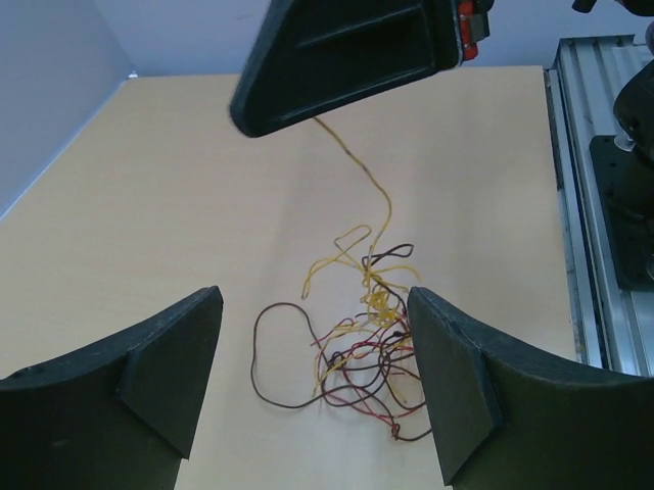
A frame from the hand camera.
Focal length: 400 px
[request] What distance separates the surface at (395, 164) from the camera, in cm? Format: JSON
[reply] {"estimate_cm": 49.1}
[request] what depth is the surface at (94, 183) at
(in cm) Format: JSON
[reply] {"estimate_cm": 56.9}
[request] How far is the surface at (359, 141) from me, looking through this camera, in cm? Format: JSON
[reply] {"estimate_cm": 52.8}
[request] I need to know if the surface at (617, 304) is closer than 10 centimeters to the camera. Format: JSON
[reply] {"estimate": false}
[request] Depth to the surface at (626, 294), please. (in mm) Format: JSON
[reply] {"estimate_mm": 343}
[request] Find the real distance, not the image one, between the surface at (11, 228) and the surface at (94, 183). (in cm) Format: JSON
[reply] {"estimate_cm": 12.0}
